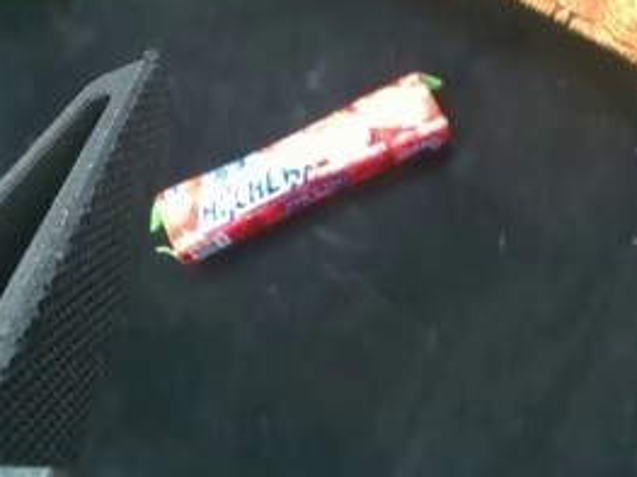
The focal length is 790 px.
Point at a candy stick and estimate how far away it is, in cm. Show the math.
Location: (301, 168)
Opposite edges: (166, 232), (438, 104)
Size in pixels = sqrt((438 - 166)^2 + (232 - 104)^2) = 301 px
True size ≈ 12.6 cm
Distance = focal length * true size / size in pixels = 790 * 12.6 / 301 = 33.1 cm
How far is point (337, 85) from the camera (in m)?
0.369
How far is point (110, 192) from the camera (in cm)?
10.2
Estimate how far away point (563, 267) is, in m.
0.327
